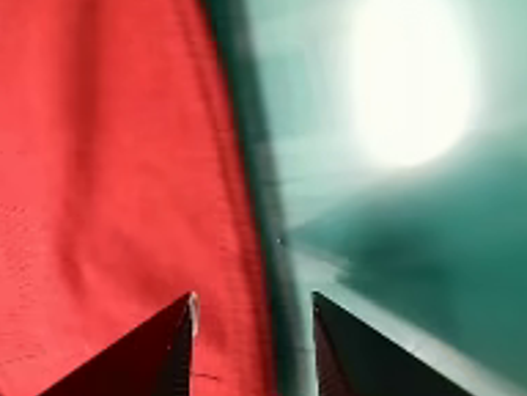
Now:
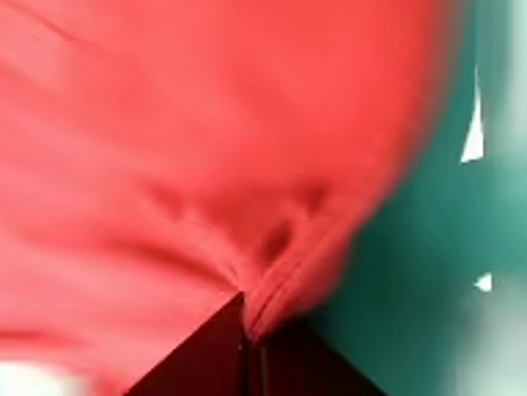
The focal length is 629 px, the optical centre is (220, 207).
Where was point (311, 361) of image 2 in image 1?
on the gripper
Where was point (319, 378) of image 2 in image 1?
on the gripper
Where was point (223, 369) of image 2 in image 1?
on the gripper
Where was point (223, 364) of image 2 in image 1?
on the gripper
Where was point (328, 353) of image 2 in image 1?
on the gripper
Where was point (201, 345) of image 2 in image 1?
on the gripper
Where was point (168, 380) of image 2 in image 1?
on the gripper
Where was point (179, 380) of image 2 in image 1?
on the gripper
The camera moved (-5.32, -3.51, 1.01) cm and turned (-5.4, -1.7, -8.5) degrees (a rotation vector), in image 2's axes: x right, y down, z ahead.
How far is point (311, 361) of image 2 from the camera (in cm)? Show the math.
In image 1: it moves with the camera, so can't triangulate
Depth: about 14.3 cm
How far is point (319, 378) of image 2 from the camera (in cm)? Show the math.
In image 1: it moves with the camera, so can't triangulate
Depth: about 13.5 cm
